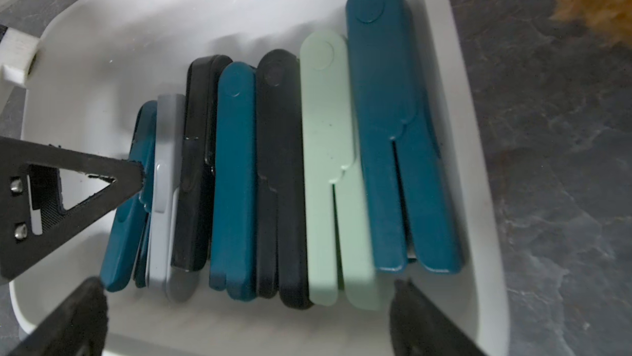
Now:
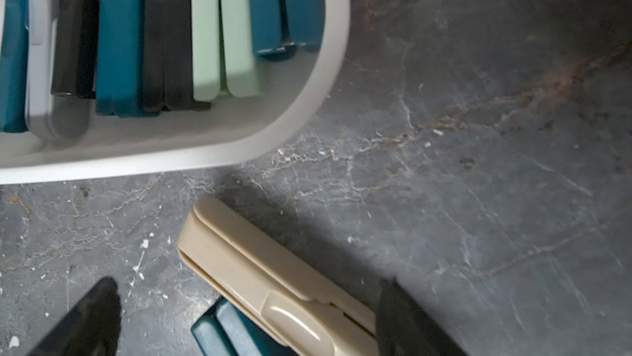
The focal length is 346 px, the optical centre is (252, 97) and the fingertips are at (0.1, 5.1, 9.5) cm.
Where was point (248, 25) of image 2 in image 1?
[367, 233]
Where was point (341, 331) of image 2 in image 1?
out of view
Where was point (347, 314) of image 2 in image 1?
out of view
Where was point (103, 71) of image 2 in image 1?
[217, 247]
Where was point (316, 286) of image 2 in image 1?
out of view
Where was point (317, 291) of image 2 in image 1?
out of view
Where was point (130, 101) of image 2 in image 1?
[244, 285]
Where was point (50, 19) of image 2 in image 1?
[171, 191]
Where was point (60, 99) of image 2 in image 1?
[177, 269]
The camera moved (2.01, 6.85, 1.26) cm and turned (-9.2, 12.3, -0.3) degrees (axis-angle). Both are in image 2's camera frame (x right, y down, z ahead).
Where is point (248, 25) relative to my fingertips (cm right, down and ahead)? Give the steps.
In image 1: (367, 233)
Lens distortion: small, but non-square pixels can throw off triangulation
Estimated depth ≈ 17.6 cm
Right of the camera ≈ -0.2 cm
Down from the camera ≈ -3.4 cm
From the fingertips = (right, down, depth) - fingertips = (-0.2, -3.4, 17.6) - (0.1, 5.1, 9.5) = (-0.3, -8.5, 8.1) cm
If I closed now, would that point be between the fingertips? no
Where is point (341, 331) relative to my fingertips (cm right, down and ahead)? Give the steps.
In image 1: out of view, so can't triangulate
Estimated depth ≈ 15.3 cm
Right of the camera ≈ 4.0 cm
Down from the camera ≈ 9.6 cm
From the fingertips = (right, down, depth) - fingertips = (4.0, 9.6, 15.3) - (0.1, 5.1, 9.5) = (3.9, 4.5, 5.8) cm
If I closed now, would that point be between the fingertips? no
